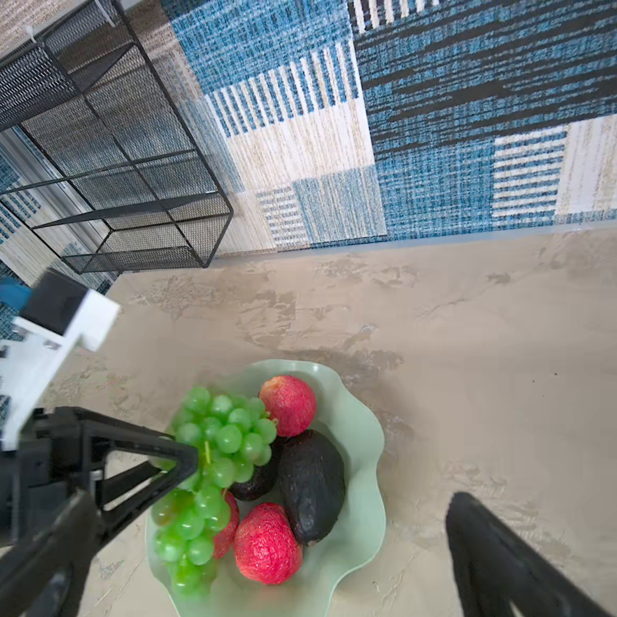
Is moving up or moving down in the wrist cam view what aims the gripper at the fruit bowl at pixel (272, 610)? down
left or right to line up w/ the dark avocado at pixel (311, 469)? right
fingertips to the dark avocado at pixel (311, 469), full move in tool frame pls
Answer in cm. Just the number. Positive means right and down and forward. [3.7, 16.8, 16.1]
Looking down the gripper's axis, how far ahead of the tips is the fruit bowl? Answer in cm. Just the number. 8.0
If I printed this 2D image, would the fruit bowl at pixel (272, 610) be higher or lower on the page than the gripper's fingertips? lower
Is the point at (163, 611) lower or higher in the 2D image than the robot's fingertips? lower
